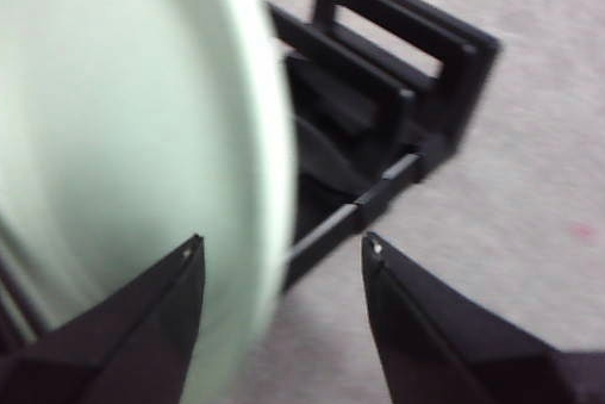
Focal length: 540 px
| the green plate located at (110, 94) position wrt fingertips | Left: 59mm, then up: 23mm, then forward: 62mm |
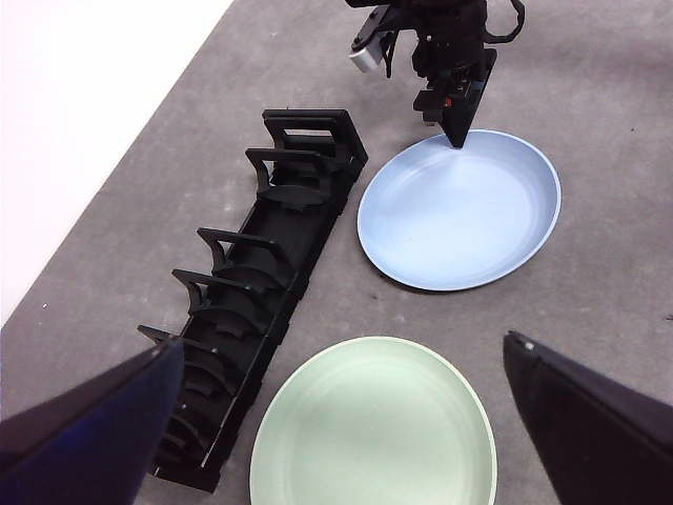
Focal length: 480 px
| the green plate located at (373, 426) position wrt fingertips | Right: 25mm, then down: 208mm, then forward: 214mm |
